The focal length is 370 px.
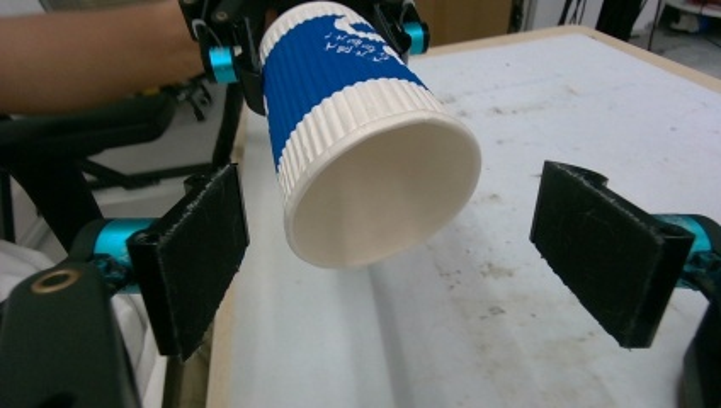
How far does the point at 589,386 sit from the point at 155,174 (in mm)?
1743

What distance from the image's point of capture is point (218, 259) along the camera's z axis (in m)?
0.087

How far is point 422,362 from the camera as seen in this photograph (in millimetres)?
205

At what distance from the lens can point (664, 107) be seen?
0.379 meters

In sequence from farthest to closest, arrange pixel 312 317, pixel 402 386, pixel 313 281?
pixel 313 281
pixel 312 317
pixel 402 386

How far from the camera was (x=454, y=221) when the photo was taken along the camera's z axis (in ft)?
0.933

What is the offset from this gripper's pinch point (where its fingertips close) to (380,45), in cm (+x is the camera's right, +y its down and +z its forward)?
(-0.2, -6.6, 2.2)

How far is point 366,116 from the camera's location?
10.3 centimetres

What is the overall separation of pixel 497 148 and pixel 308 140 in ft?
0.942

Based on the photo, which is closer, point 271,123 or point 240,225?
point 240,225

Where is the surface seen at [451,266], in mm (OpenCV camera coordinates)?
(63, 42, 253)

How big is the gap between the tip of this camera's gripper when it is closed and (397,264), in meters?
0.151

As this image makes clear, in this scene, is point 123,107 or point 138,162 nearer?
point 123,107

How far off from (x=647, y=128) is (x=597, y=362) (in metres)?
0.271

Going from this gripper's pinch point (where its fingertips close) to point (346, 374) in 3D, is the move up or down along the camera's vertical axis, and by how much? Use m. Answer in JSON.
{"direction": "down", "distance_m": 0.086}

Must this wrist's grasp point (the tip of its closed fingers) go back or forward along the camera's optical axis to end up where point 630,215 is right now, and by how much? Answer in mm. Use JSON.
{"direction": "back", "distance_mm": 40}

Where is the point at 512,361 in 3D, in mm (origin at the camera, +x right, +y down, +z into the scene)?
(83, 85, 200)

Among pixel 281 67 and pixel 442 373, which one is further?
pixel 442 373

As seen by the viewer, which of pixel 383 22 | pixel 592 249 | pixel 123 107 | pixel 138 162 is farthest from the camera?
pixel 138 162

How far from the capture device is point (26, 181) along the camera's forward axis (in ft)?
1.236

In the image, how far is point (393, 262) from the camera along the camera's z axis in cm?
26.1

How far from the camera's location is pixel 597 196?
8.2 cm

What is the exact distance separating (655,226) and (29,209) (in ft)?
5.382

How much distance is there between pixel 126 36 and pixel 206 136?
170.3 centimetres

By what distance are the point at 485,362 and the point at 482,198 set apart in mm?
141

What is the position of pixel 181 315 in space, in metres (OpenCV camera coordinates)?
(-0.034, 0.021, 0.071)

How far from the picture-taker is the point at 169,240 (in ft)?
0.222
